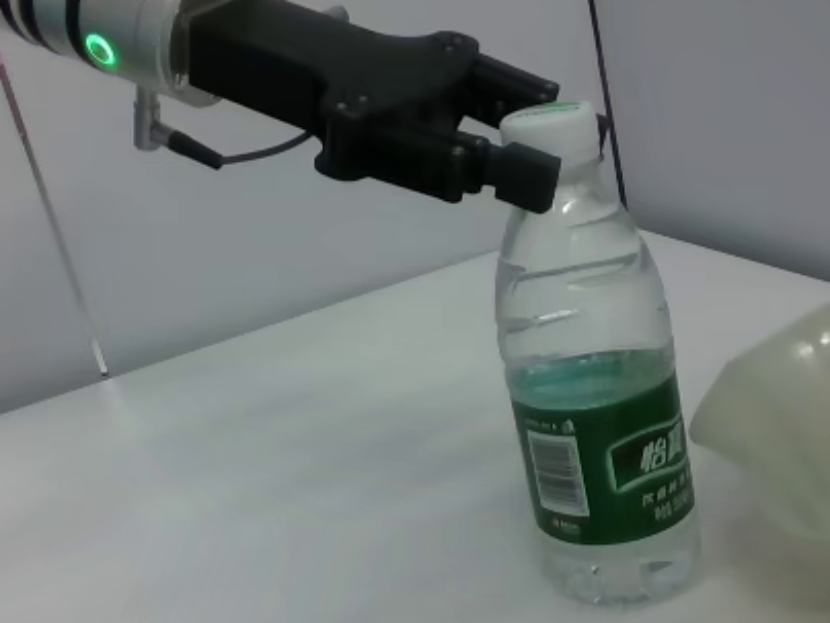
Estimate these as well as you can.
| gripper opening for the bottle | 58 millimetres |
| real length of the bottle | 179 millimetres |
